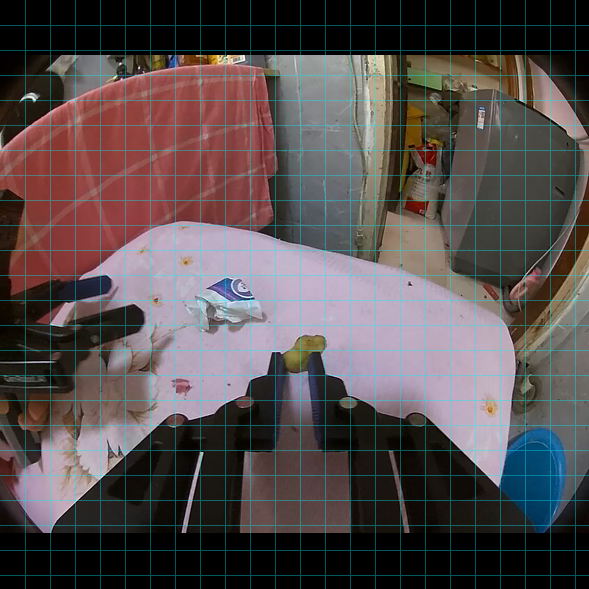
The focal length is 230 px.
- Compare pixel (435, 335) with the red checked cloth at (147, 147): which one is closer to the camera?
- Going with pixel (435, 335).
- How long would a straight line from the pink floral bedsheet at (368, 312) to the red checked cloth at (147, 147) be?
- About 13.5 inches, straight-line.
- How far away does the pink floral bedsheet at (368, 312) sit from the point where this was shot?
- Estimated at 5.7 inches.
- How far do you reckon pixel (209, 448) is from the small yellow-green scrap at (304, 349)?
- About 3.1 inches.
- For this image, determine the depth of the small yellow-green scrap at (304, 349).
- I'd estimate 4.9 inches.
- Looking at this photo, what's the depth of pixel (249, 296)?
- It's 5.8 inches away.
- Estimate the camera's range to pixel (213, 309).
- Approximately 5.7 inches.
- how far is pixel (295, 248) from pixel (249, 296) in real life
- Roughly 3.1 inches in a straight line.
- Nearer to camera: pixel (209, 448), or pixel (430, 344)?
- Pixel (209, 448) is nearer the lens.
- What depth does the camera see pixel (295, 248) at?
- Roughly 8.1 inches from the viewpoint.
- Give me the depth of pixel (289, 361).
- Its depth is about 4.7 inches.
